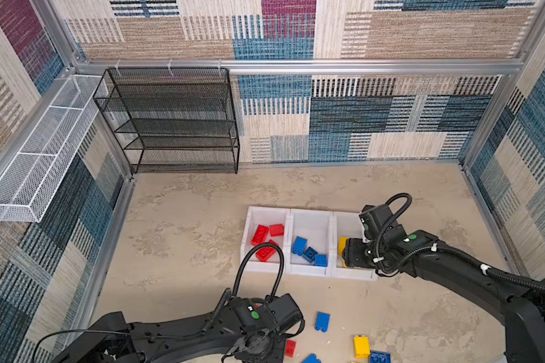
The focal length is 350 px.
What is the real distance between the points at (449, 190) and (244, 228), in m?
0.68
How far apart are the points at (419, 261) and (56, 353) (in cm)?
87.5
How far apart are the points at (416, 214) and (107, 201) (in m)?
0.98
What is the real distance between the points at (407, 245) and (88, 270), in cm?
88.4
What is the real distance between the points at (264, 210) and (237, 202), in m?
0.17
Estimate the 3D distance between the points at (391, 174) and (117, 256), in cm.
89.7
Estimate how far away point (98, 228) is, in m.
1.08
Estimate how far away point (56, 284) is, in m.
0.88
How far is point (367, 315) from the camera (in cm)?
89.3
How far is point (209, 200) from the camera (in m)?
1.14
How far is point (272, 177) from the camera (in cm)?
120.6
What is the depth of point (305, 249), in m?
0.99
